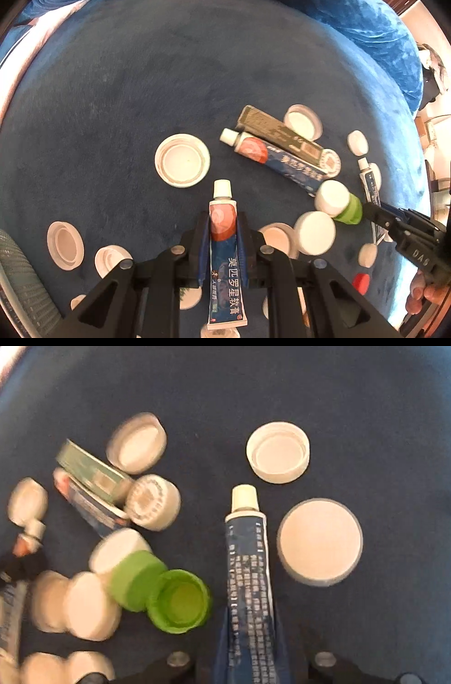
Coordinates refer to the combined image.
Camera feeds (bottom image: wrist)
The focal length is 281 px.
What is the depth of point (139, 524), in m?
0.153
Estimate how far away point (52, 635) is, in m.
0.156
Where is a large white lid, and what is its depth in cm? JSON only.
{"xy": [320, 542], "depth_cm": 12.9}
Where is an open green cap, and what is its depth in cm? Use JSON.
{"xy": [180, 599], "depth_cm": 13.8}
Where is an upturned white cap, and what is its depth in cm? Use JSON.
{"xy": [277, 453], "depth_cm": 15.3}
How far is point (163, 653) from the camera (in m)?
0.138
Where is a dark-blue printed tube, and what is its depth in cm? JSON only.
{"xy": [250, 585], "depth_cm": 10.9}
